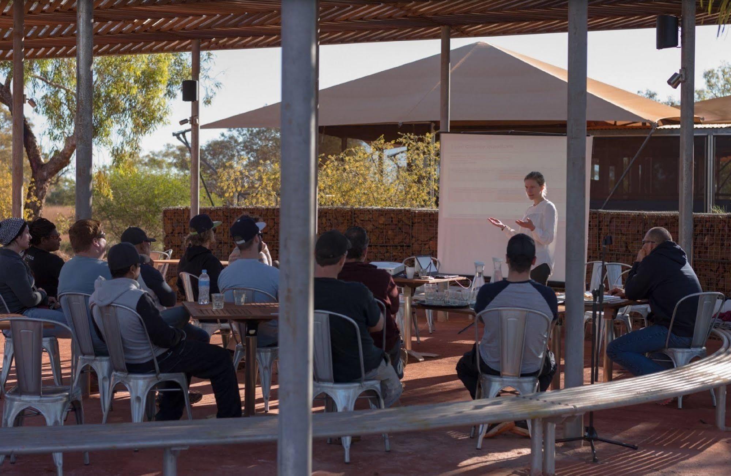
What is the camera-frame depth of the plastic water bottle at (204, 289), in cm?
554.3
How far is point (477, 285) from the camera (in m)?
6.188
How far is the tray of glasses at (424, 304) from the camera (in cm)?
567.6
